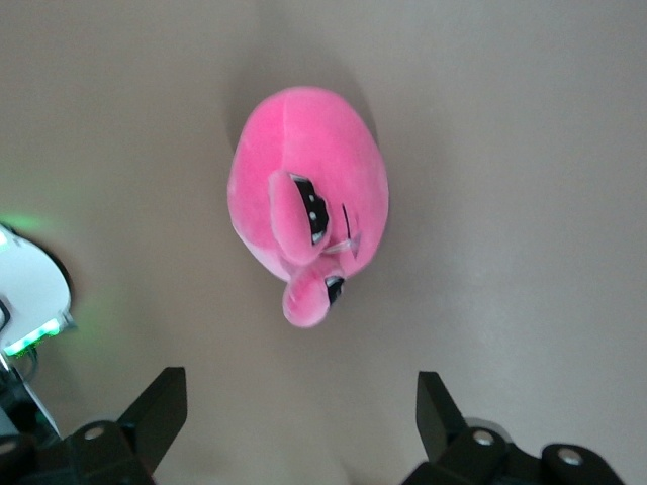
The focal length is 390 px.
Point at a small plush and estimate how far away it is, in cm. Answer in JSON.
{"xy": [308, 189], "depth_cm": 26.2}
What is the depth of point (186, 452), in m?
0.706
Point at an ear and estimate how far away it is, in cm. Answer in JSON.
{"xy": [313, 290], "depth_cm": 28.3}
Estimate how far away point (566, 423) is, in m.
0.494
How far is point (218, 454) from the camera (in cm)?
68.5
